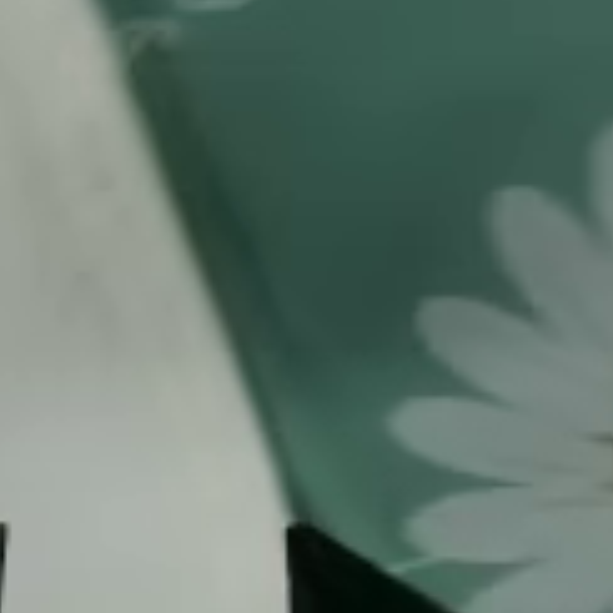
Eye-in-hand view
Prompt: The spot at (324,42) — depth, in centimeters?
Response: ~21.9 centimeters.

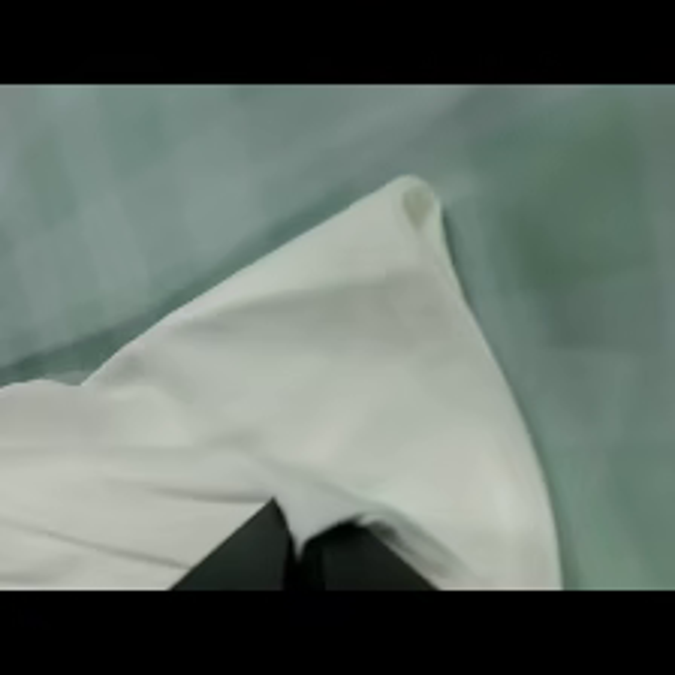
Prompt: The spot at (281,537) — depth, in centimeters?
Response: ~15.9 centimeters.

